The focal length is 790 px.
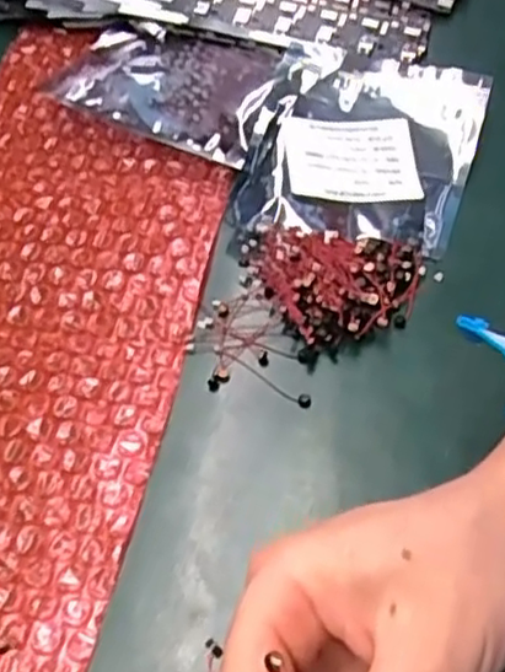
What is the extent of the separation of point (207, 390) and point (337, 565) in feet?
0.474

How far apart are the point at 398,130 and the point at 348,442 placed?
0.160 m

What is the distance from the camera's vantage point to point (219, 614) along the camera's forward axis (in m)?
0.256

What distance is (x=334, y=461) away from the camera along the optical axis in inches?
11.29

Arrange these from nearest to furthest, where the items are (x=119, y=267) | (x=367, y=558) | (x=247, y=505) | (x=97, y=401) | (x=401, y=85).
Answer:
(x=367, y=558), (x=247, y=505), (x=97, y=401), (x=119, y=267), (x=401, y=85)

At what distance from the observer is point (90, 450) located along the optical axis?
0.292 meters

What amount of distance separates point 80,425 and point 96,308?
5.4 cm

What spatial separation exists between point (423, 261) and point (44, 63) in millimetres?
237

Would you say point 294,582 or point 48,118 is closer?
point 294,582

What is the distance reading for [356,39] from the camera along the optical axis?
41.5 centimetres

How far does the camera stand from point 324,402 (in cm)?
29.9

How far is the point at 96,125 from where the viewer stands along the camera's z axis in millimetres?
397

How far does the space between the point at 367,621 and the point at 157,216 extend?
22.9cm

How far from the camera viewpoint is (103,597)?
0.861 ft

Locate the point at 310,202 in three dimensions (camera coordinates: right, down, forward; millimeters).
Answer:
(25, -58, 346)

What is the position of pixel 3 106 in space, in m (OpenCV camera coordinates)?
(-0.125, -0.115, 0.417)

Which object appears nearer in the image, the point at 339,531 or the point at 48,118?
the point at 339,531

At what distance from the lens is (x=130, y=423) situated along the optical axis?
0.299m

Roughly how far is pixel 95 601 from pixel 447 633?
0.461 ft

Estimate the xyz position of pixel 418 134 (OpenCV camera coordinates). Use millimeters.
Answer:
(77, -93, 366)

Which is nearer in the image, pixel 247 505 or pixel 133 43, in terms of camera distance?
pixel 247 505

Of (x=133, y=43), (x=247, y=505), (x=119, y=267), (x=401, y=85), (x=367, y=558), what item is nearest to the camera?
(x=367, y=558)

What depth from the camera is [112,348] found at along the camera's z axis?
322mm
